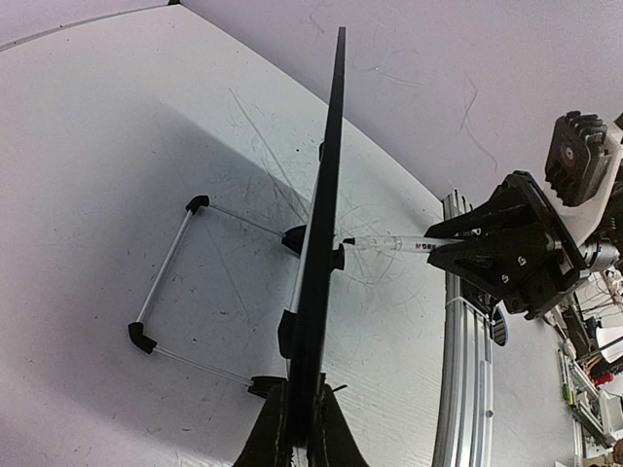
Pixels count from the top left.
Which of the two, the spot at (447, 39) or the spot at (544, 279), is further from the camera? the spot at (447, 39)
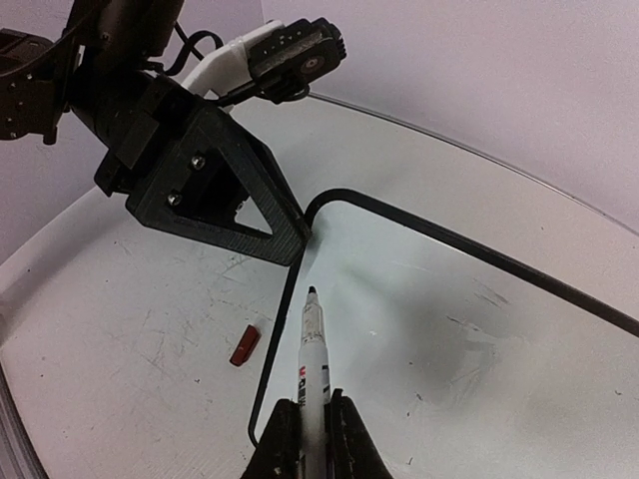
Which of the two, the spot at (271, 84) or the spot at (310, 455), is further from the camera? the spot at (271, 84)
